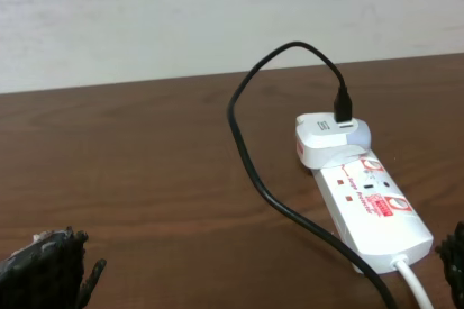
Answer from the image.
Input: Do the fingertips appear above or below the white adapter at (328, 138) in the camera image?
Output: below
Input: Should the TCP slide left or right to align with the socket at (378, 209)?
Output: right
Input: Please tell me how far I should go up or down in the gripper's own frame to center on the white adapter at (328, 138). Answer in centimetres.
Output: down 7.8 cm
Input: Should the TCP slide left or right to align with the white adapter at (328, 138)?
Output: right
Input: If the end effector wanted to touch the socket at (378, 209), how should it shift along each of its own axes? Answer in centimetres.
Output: right 9.9 cm, then down 11.3 cm, then forward 17.2 cm
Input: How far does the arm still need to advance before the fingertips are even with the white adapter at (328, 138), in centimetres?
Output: 23.3 cm
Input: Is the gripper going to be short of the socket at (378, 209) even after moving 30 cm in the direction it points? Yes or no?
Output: no
